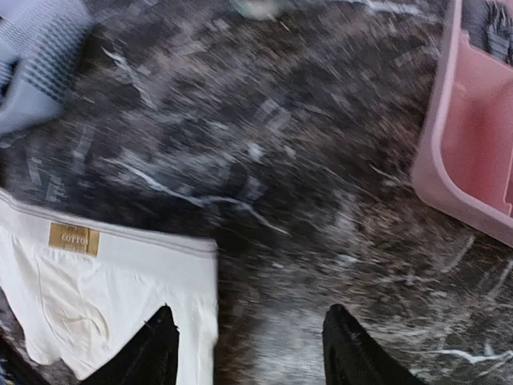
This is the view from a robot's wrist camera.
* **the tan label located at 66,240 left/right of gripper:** left
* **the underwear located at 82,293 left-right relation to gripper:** left
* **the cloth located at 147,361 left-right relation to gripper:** left
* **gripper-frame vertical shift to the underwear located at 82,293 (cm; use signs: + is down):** 11
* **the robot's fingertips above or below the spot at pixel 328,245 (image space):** below
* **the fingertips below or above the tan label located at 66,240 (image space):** below
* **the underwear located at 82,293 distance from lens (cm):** 23
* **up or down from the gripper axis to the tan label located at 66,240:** down
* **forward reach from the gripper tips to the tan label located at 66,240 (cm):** 12
